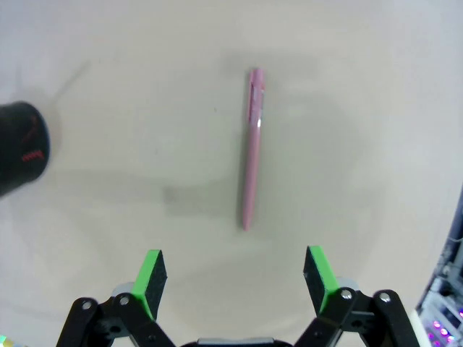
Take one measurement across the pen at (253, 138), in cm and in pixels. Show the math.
Physical span ~ 13.9 cm
Opposite edges: (248, 228), (257, 68)
Span in the image = sqrt((257 - 248)**2 + (228 - 68)**2) = 160 px
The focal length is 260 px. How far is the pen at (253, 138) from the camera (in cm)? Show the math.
Distance from the camera = focal length * physical span / span in the image = 260 * 13.9 / 160 = 22.6 cm
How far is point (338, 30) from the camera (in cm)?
19.5
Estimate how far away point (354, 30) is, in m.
0.196
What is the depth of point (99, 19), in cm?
17.7
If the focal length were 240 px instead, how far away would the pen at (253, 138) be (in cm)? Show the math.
Distance from the camera = focal length * physical span / span in the image = 240 * 13.9 / 160 = 20.9 cm
